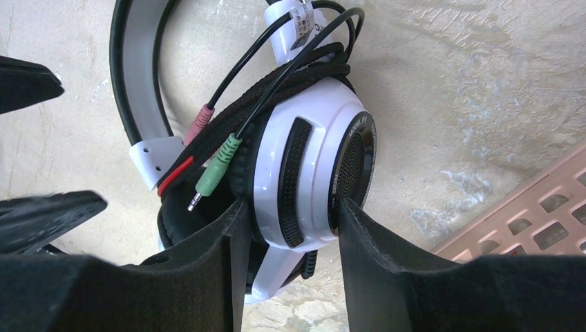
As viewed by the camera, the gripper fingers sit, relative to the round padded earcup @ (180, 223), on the right.
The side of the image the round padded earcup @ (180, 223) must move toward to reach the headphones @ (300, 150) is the right.
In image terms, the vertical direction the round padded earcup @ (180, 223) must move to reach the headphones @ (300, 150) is up.
